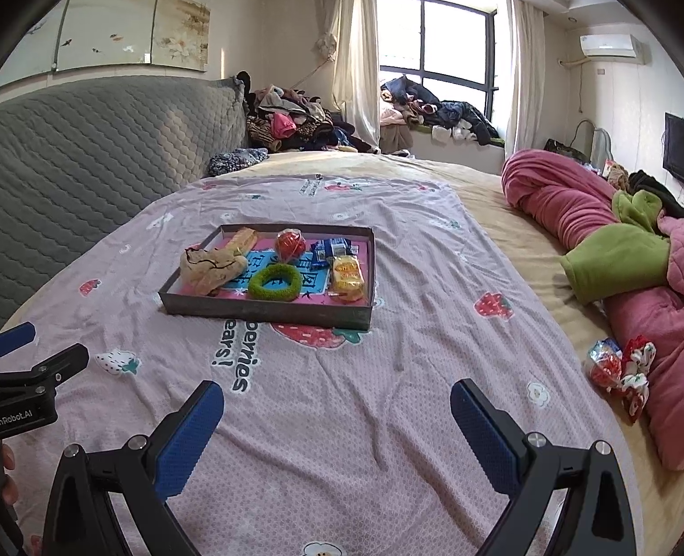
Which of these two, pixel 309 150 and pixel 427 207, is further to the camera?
pixel 309 150

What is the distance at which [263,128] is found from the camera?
163.3 cm

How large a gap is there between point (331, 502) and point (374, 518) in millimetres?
35

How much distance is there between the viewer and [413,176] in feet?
3.599

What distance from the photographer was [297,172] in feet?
3.552

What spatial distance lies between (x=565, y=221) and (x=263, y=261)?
2.399ft

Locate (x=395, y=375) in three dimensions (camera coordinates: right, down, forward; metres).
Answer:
(0.054, 0.097, 0.260)

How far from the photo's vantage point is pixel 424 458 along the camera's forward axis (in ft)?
0.583

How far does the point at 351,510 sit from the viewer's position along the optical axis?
146mm

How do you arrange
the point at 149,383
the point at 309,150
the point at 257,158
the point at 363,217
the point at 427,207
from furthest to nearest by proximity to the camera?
the point at 309,150 > the point at 257,158 > the point at 427,207 > the point at 363,217 > the point at 149,383

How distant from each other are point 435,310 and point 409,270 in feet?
0.337

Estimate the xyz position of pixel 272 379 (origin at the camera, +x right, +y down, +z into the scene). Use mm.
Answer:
(-69, 100, 254)

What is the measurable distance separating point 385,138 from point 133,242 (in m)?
2.462

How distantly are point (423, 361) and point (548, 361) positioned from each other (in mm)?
173

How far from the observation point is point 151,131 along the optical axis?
78.2 cm

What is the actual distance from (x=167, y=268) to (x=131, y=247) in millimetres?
195

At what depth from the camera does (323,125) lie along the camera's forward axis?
1.775 m

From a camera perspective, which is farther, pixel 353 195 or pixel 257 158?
pixel 257 158

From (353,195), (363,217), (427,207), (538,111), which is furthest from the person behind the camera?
(538,111)

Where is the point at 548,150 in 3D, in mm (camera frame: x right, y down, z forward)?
(2269, -1480, 2164)

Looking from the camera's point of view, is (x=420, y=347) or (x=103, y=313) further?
(x=103, y=313)

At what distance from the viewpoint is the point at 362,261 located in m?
0.455

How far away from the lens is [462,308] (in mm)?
352
